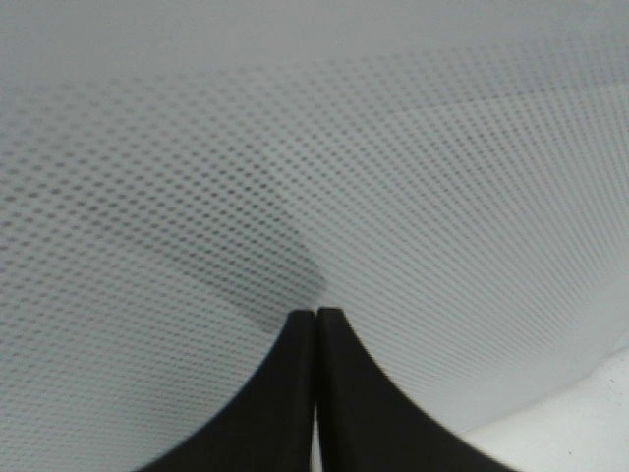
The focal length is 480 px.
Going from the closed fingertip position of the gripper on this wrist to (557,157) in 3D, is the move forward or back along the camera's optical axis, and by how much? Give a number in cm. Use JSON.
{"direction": "forward", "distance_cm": 3.3}

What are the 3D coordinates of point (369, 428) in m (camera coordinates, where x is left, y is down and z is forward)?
(-0.008, 0.030, 0.069)

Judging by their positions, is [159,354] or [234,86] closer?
[234,86]

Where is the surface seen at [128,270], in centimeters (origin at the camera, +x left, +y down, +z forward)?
(4.3, 1.3, 11.4)

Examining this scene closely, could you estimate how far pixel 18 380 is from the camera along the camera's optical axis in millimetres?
116

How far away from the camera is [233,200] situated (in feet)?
0.379

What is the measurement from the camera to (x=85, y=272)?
11.0 centimetres

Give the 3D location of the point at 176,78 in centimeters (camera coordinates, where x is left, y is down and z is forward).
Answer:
(2.7, -2.7, 9.7)

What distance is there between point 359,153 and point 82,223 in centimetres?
6.6

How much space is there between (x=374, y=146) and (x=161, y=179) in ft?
0.174

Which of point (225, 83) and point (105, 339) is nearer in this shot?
point (225, 83)

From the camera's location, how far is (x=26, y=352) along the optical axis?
4.48 inches

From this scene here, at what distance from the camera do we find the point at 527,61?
0.129 meters

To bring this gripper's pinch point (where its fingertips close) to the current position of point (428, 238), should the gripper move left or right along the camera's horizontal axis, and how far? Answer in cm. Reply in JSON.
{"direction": "right", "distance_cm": 3.6}

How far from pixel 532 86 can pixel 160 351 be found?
0.123 metres

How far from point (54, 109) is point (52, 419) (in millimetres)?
83

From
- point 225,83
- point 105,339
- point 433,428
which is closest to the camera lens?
point 433,428

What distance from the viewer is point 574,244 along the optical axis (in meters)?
0.184

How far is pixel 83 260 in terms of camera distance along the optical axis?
0.355ft

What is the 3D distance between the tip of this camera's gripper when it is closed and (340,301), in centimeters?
3.0

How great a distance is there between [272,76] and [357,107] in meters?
0.023

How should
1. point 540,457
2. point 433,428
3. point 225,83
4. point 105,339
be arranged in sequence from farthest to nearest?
point 540,457 → point 105,339 → point 225,83 → point 433,428

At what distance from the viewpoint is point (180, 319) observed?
0.418 feet

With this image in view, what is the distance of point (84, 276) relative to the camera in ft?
0.362

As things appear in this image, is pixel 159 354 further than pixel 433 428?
Yes

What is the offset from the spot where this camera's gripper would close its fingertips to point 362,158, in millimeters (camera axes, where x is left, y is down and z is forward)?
(-13, -46, 4)

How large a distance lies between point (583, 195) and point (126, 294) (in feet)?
0.493
